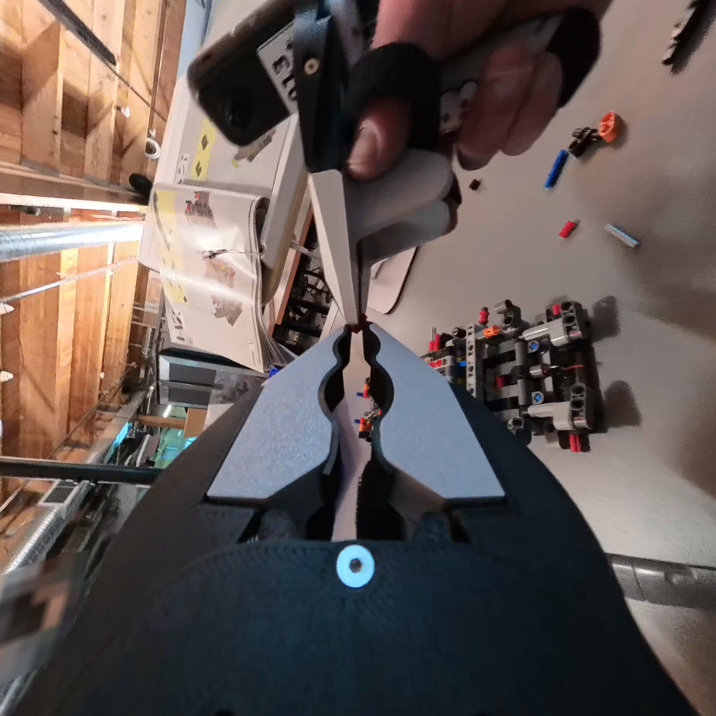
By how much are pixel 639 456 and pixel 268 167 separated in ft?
1.37

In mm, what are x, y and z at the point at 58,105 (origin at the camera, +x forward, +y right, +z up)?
(3145, -3137, 2641)

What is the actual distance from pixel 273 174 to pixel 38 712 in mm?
409

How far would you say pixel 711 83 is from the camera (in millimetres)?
147

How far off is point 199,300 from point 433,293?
0.32 metres

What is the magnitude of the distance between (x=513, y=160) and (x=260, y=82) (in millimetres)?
211

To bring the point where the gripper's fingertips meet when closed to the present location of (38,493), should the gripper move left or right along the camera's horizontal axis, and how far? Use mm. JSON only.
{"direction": "left", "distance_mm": 4749}

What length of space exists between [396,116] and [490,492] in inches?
5.23

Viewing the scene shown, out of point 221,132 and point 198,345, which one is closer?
point 221,132

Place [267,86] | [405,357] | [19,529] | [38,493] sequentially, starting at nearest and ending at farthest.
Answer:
[405,357], [267,86], [19,529], [38,493]

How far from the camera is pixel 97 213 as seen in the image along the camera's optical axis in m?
4.10

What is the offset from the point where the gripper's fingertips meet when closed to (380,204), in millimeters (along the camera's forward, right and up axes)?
(-22, 10, 51)

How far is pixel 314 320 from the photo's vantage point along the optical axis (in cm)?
413.5

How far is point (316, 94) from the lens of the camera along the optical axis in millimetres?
117

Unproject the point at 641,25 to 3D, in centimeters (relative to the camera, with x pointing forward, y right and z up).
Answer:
(18.5, 17.5, 20.4)

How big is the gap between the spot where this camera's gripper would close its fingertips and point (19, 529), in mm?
6475

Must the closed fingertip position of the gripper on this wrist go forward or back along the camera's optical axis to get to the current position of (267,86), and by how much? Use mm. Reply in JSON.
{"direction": "forward", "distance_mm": 25}

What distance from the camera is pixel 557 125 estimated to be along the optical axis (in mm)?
226

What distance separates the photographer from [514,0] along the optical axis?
0.12 meters

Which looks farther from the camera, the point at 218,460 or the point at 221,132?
the point at 221,132

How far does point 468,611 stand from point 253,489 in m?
0.04

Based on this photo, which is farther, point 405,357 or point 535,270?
point 535,270

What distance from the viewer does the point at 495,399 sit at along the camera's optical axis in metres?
0.21

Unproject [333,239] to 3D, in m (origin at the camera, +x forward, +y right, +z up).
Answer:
(0.129, -0.011, 0.051)

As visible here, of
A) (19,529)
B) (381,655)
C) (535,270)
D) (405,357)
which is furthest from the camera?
(19,529)

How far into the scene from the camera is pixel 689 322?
0.14m

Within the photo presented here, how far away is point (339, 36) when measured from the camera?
0.401 feet
